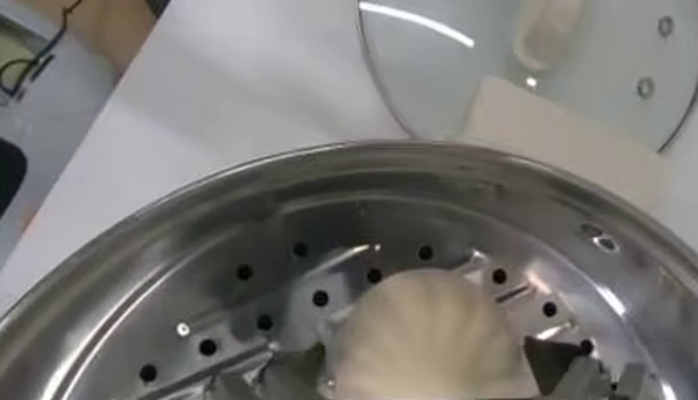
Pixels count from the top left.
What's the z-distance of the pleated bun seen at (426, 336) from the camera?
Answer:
Maybe 0.221 m.
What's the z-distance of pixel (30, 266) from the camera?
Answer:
Maybe 0.370 m.
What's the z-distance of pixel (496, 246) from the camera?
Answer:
Maybe 0.237 m.
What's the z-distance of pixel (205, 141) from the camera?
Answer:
Maybe 0.390 m.
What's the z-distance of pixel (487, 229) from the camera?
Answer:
Maybe 0.235 m.
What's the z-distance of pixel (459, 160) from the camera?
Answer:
Maybe 0.179 m.
